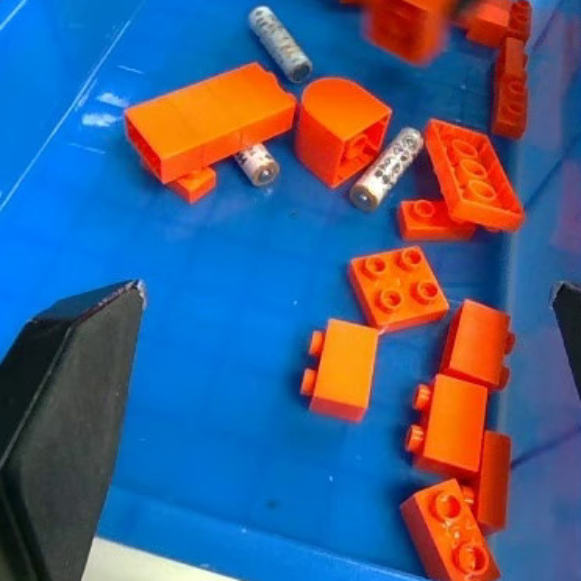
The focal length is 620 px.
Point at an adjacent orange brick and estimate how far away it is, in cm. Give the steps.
Location: (395, 285)
Endpoints: (358, 298), (436, 280)
Apparent span = sqrt((436 - 358)**2 + (298 - 280)**2) = 80 px
Physical span ~ 2.9 cm
Distance from the camera = focal length * physical span / apparent span = 620 * 2.9 / 80 = 22.5 cm
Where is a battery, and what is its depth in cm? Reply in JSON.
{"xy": [378, 180], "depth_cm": 24.9}
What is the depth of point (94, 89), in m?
0.273
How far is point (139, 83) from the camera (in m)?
0.279
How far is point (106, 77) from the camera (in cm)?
27.8
